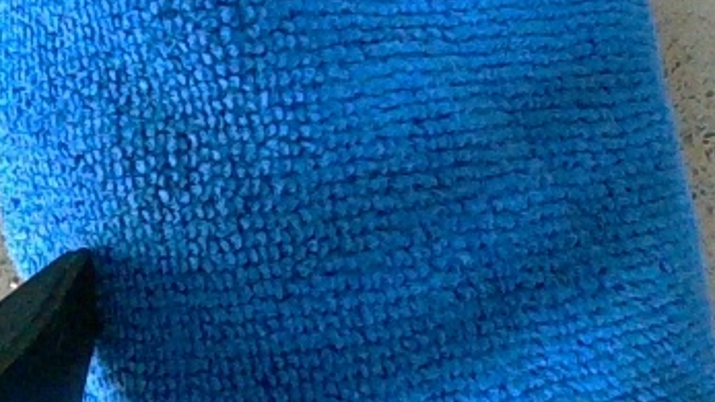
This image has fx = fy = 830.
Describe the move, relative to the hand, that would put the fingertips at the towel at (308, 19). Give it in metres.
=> left by 0.013 m, up by 0.033 m, forward by 0.006 m
